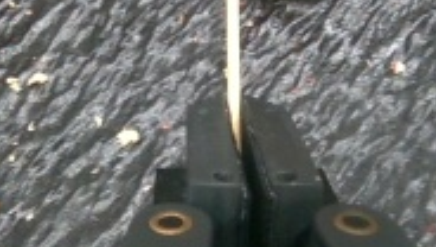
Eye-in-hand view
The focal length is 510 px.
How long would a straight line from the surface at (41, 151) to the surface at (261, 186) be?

57 mm

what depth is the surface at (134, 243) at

67 mm

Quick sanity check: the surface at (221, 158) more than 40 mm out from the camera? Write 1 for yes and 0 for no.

1

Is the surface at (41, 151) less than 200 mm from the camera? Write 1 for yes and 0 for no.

1

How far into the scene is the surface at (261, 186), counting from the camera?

79 mm

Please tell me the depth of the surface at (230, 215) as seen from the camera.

79 mm

